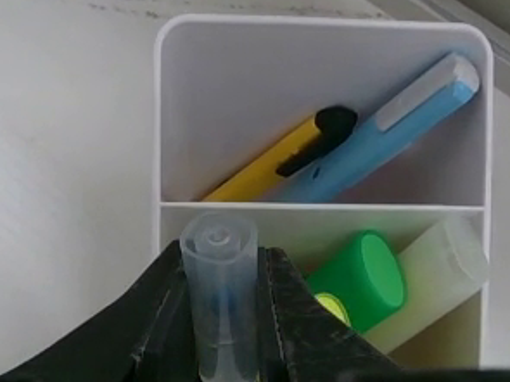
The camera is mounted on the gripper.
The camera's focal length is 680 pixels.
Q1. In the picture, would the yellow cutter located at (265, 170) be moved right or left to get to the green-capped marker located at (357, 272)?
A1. right

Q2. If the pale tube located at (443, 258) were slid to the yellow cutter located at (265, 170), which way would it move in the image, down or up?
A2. up

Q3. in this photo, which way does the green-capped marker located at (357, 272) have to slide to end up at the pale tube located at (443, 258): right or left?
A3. right

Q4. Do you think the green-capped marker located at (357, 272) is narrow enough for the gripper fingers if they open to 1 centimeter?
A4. nope

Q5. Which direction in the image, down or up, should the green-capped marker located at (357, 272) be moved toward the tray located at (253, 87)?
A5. up

